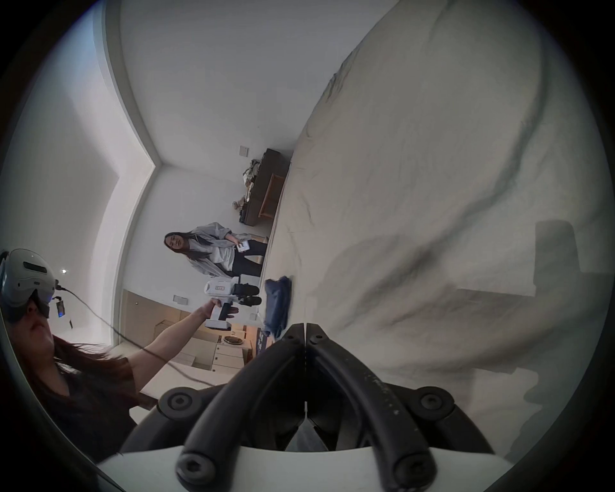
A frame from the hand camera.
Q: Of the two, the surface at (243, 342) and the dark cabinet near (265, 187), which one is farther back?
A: The surface at (243, 342).
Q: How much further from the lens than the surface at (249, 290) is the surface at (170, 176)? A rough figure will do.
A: About 5 ft.
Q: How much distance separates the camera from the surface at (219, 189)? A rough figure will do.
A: About 8 ft.
